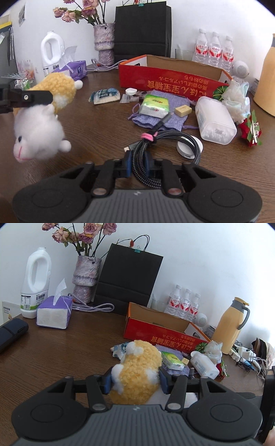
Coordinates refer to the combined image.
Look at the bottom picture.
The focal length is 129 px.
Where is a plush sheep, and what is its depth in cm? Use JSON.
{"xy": [137, 370], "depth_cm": 12.8}
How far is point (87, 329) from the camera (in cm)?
38.2
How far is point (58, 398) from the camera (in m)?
0.06
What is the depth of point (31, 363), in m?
0.19
